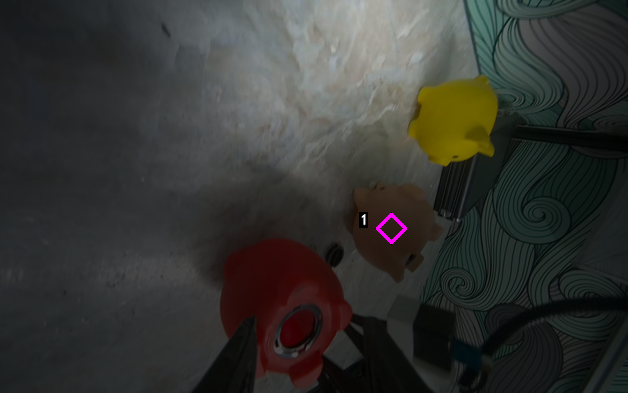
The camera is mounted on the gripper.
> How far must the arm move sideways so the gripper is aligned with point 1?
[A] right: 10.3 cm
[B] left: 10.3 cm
[A]
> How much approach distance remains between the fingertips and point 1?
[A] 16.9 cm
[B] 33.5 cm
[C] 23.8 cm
[A]
